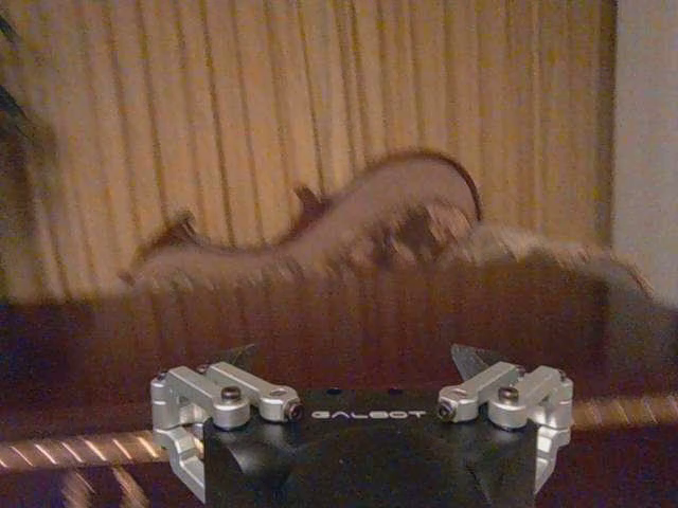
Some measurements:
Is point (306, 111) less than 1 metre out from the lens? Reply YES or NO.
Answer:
NO
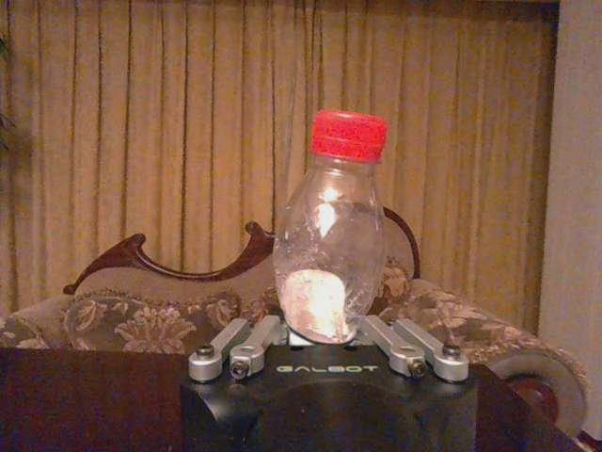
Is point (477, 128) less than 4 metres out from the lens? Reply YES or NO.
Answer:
YES
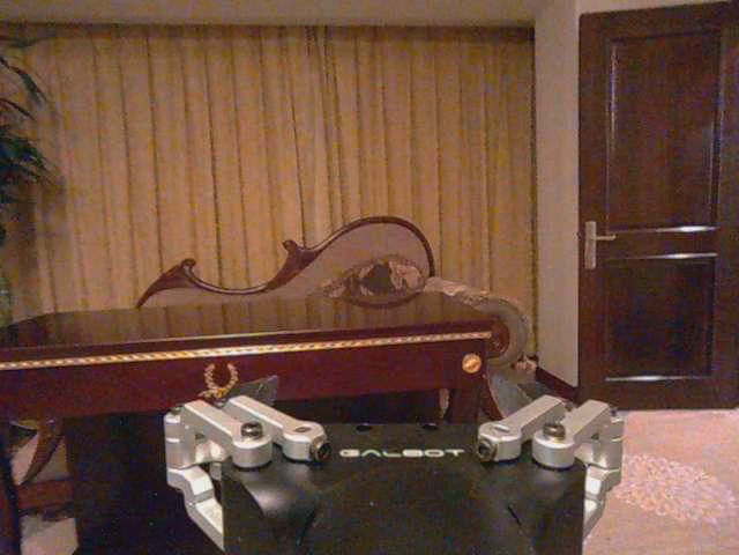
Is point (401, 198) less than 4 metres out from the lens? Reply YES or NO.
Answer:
YES
